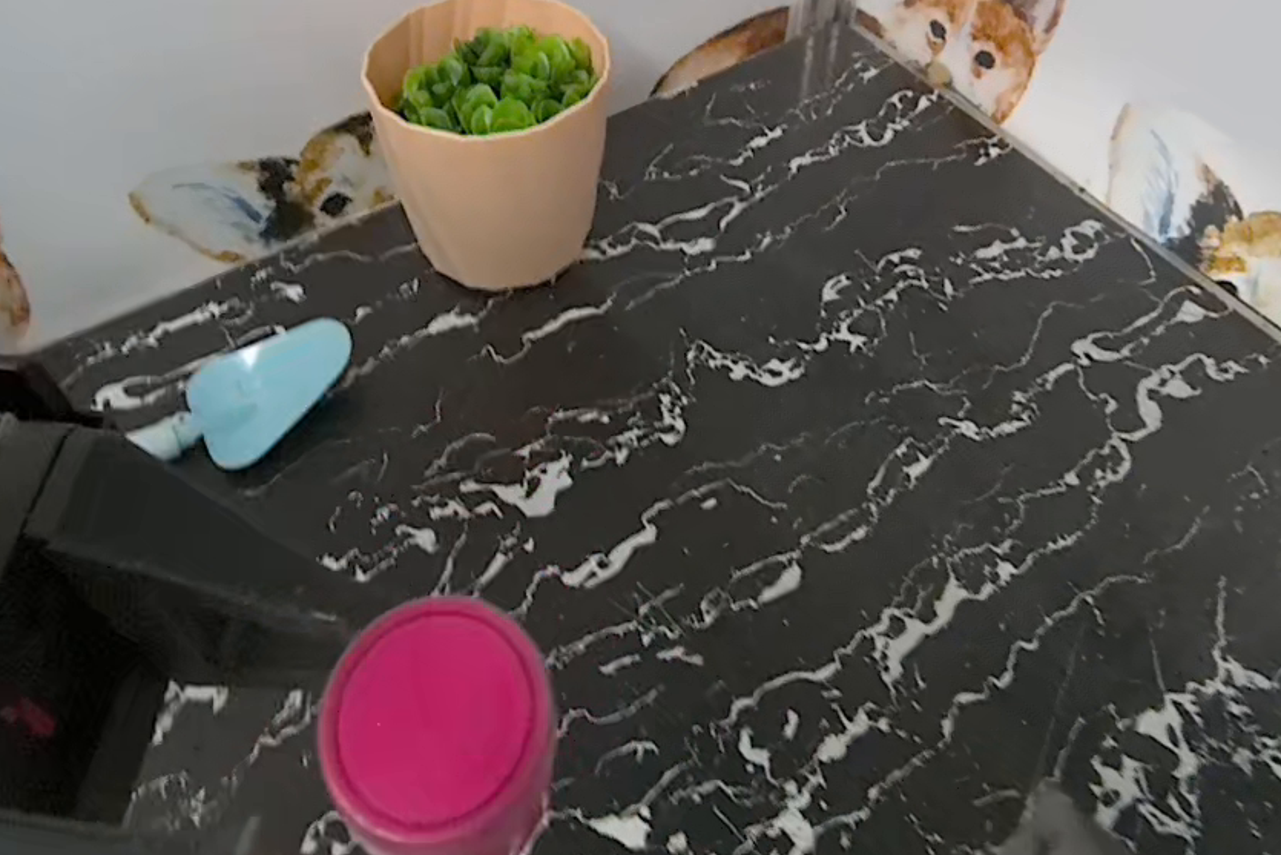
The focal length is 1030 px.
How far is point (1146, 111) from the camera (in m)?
0.668
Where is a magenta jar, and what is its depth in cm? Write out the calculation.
Location: (433, 720)
Edge pixels: (318, 738), (553, 738)
Apparent size = 553 - 318 = 235 px
Real size ~ 3.4 cm
Distance = focal length * real size / apparent size = 1030 * 3.4 / 235 = 14.9 cm
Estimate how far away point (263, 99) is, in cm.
63.2
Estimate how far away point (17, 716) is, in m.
0.167
